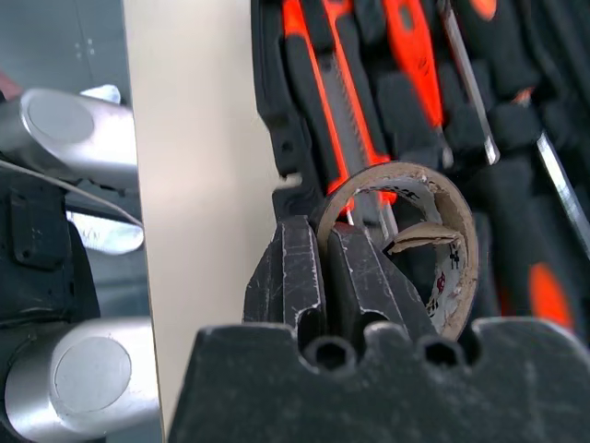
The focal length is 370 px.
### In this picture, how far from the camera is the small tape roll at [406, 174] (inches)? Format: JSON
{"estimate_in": 4.6}

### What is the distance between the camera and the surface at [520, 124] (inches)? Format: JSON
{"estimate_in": 6.3}

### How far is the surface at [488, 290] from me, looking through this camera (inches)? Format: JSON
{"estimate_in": 5.3}

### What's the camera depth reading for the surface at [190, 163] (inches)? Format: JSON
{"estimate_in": 7.5}

